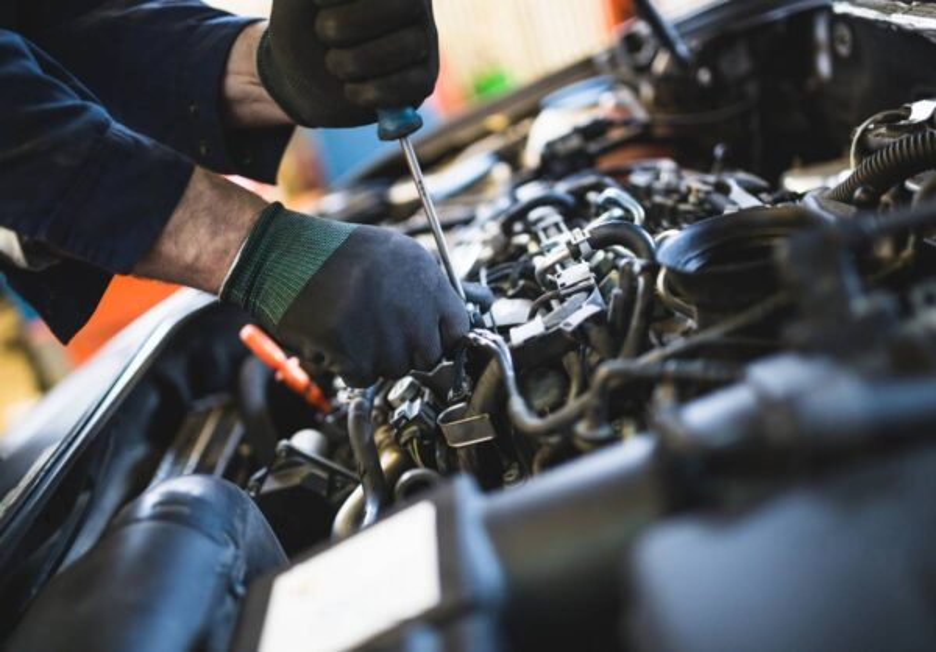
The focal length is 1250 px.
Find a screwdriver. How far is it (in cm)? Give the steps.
Pixel: (403, 134)
Edges: (392, 109), (465, 303)
Span in the image = sqrt((465 - 392)**2 + (303 - 109)**2) = 207 px
Physical span ~ 16.2 cm
Depth = focal length * physical span / span in the image = 1250 * 16.2 / 207 = 97.8 cm
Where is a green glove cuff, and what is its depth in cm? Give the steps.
Pixel: (281, 261)
Edges: (237, 304), (320, 219)
Span in the image = sqrt((320 - 237)**2 + (304 - 219)**2) = 119 px
Physical span ~ 8.9 cm
Depth = focal length * physical span / span in the image = 1250 * 8.9 / 119 = 93.5 cm
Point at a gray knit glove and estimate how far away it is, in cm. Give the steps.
Pixel: (347, 295)
Edges: (241, 255), (459, 339)
Span in the image = sqrt((459 - 241)**2 + (339 - 255)**2) = 234 px
Physical span ~ 17.1 cm
Depth = focal length * physical span / span in the image = 1250 * 17.1 / 234 = 91.3 cm
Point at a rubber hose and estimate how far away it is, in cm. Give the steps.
Pixel: (367, 460)
Edges: (358, 398), (376, 520)
Span in the image = sqrt((376 - 358)**2 + (520 - 398)**2) = 123 px
Physical span ~ 8.9 cm
Depth = focal length * physical span / span in the image = 1250 * 8.9 / 123 = 90.4 cm
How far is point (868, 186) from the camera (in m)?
0.865
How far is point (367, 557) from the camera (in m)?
0.699
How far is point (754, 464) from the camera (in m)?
0.630
